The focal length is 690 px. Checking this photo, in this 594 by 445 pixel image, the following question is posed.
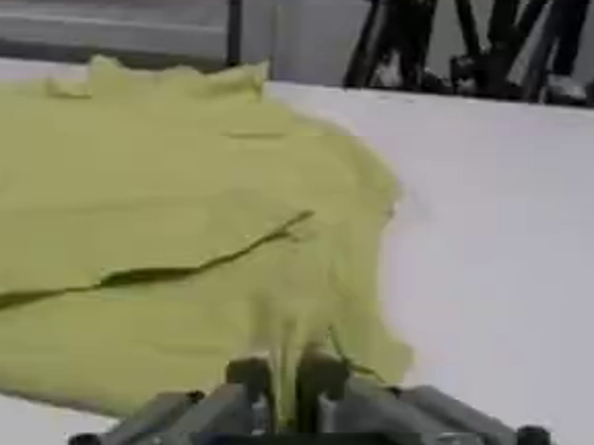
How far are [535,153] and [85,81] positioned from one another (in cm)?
31.6

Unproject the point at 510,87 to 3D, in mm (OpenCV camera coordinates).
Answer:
(333, -211, 1087)

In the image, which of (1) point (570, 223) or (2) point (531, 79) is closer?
(1) point (570, 223)

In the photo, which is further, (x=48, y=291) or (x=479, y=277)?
(x=479, y=277)

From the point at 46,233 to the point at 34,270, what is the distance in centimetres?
3.1

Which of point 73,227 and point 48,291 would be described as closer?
point 48,291

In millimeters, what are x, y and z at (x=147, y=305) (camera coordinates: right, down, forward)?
(-57, 32, 258)

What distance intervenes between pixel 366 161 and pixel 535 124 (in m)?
0.170

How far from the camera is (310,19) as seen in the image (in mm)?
1415

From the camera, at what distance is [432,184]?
1.256 feet

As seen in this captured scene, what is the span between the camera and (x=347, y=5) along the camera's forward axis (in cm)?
139.8

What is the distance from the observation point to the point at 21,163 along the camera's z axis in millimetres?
367

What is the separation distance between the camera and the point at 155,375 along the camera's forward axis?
0.717 ft

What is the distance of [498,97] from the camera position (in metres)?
1.080

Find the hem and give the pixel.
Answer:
[289,345]

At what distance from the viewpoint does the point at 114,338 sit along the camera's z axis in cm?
23.8

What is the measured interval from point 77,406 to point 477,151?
30.6 centimetres

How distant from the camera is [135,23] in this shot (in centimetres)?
97.7
